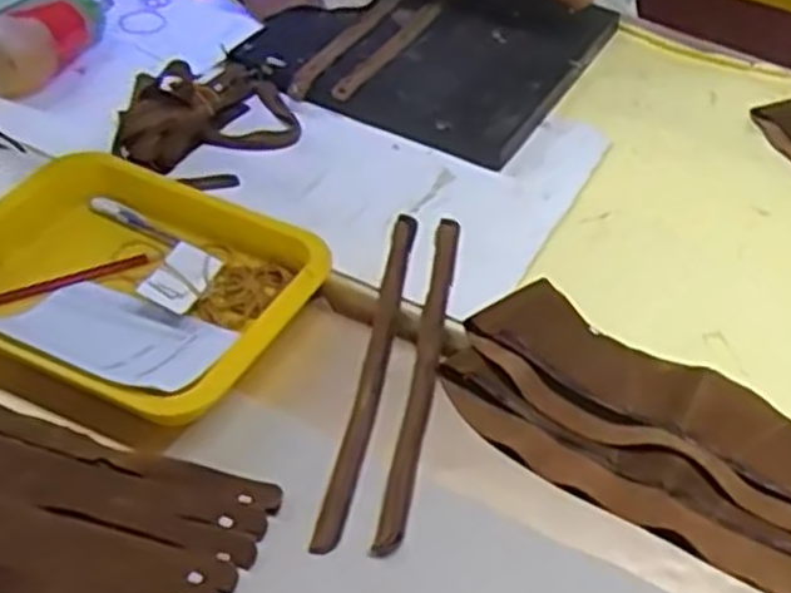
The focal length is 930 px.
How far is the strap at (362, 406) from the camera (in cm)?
69.1
